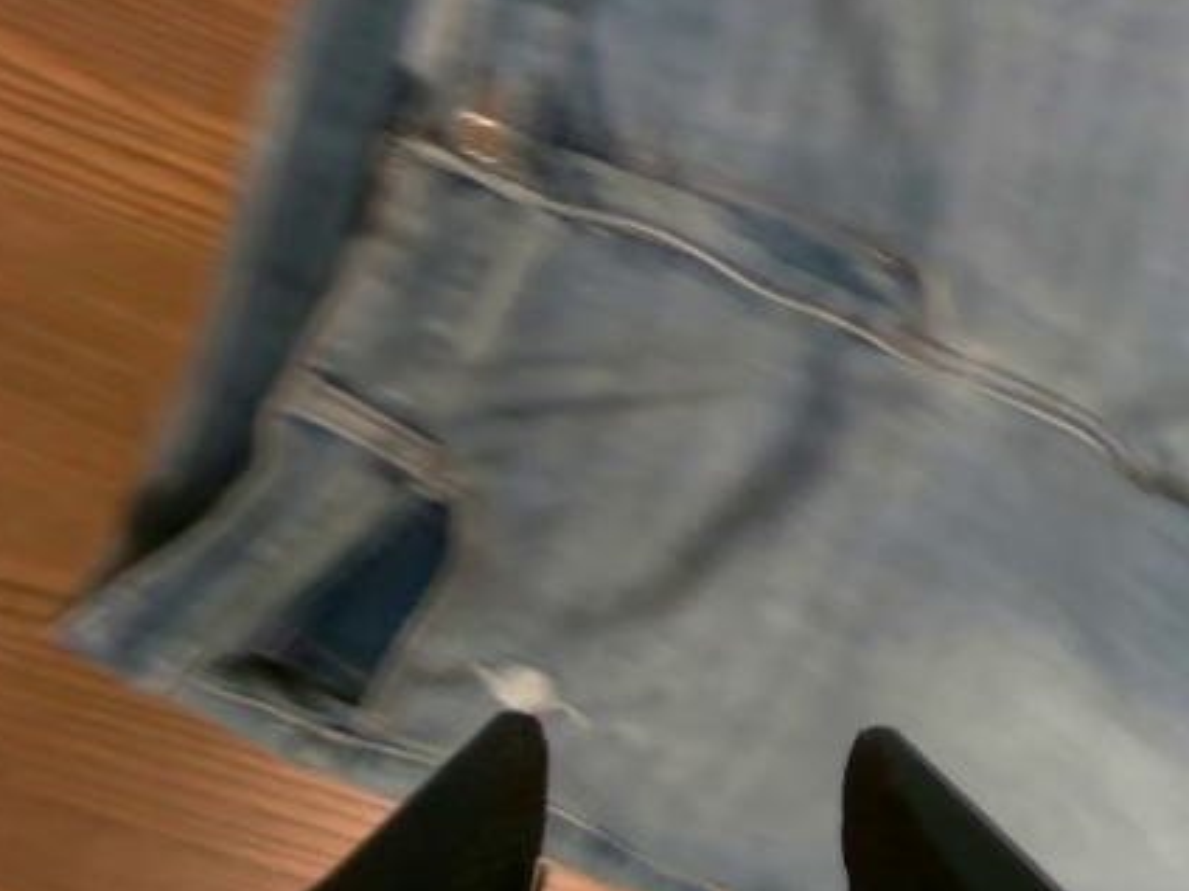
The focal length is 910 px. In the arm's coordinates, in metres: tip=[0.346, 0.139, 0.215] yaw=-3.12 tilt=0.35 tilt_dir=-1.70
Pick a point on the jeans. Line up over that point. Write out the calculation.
Jeans: pixel (895, 320)
Where the gripper would land: (664, 464)
Offset right in the picture ~ 0.080 m
Offset up in the picture ~ 0.050 m
Picture right, in the arm's axes = (cos(yaw), sin(yaw)) = (cos(-3.12), sin(-3.12)) = (-1.000, -0.022)
Picture up, in the arm's axes = (-sin(yaw), cos(yaw)) = (0.022, -1.000)
Move = offset right * picture right + offset up * picture up = 0.080 * (-1.000, -0.022) + 0.050 * (0.022, -1.000) = (-0.079, -0.052) m
Goal = tip + move = (0.346, 0.139) + (-0.079, -0.052) = (0.267, 0.087) m
Distance to move = sqrt((-0.079)**2 + (-0.052)**2) = 0.095 m
Already lined up (within 0.02 m)? 0.095 >= 0.02, so no
